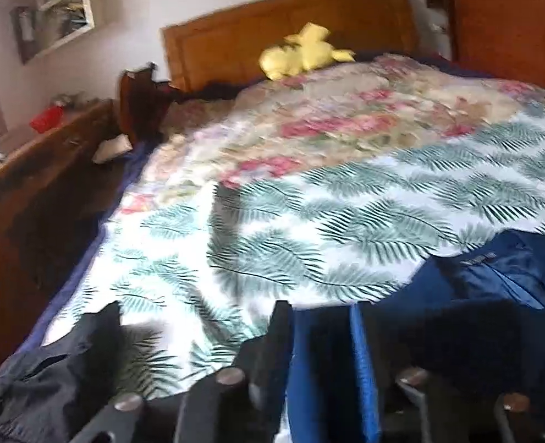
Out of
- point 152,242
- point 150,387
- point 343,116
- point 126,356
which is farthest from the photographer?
point 343,116

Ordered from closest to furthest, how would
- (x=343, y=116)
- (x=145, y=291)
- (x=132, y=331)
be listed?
(x=132, y=331)
(x=145, y=291)
(x=343, y=116)

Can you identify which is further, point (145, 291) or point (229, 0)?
point (229, 0)

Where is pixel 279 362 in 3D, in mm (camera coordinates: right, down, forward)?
(1, 37, 85)

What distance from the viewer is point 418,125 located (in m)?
0.857

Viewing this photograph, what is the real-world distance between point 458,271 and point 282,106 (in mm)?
1149

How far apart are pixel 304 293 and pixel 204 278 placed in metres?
0.154

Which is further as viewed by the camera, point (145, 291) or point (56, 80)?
point (56, 80)

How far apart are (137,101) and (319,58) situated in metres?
0.919

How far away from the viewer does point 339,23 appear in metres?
1.669

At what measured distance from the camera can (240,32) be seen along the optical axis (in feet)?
5.531

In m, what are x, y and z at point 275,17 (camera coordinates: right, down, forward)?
(-0.020, -1.144, 1.658)

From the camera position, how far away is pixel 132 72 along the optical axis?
1.131 m

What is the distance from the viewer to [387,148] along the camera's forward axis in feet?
2.525

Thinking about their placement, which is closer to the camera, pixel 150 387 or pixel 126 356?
pixel 150 387

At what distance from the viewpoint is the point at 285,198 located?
0.663 m

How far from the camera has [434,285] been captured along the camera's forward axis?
0.367m

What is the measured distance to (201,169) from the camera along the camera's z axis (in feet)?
3.096

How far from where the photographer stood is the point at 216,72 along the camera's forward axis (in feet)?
5.773

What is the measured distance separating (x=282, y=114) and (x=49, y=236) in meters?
1.042

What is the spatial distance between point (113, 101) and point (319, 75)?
4.204 ft

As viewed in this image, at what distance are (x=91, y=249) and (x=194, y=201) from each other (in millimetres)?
273

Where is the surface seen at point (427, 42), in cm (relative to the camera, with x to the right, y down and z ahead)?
(96.0, -118.1, 180.4)
